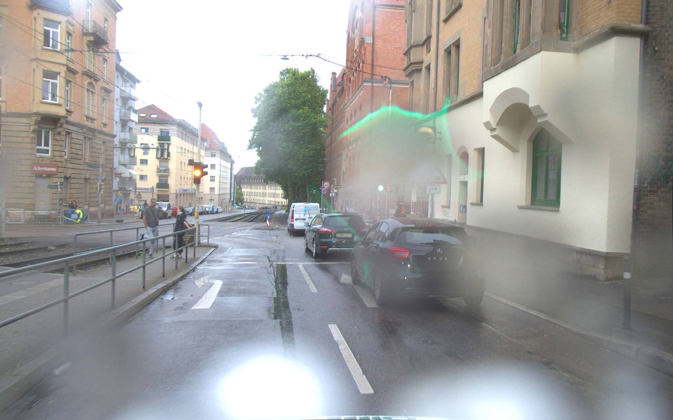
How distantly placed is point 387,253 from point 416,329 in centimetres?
118

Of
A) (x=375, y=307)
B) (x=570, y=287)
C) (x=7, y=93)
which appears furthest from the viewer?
(x=7, y=93)

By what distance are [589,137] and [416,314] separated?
5906 mm

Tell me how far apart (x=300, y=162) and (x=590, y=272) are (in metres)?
61.1

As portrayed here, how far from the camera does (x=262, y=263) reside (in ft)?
54.5

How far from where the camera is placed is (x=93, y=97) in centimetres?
4944

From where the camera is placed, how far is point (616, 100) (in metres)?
11.0

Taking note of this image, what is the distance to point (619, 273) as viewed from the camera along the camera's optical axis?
1099 cm

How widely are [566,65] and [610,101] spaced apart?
1.54 m

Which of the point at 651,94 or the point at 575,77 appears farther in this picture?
the point at 575,77

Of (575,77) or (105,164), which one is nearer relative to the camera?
(575,77)

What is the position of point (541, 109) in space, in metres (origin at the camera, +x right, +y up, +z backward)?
(4.35, 2.02, -12.37)

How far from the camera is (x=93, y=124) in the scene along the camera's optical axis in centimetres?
4937

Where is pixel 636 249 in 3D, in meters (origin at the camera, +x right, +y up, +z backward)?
(5.80, -0.81, -11.14)

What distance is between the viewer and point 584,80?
1208 cm

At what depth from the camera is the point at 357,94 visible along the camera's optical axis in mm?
54127

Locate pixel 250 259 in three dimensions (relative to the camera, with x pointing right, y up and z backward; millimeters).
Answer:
(-2840, -1569, -17607)

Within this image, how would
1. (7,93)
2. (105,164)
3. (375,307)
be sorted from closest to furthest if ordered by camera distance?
1. (375,307)
2. (7,93)
3. (105,164)

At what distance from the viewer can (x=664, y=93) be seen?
36.4ft

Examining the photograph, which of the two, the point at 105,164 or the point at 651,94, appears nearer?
the point at 651,94

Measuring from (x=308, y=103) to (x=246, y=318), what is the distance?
67.4m

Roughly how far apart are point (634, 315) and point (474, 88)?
13187 mm

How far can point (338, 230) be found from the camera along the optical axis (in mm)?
17515
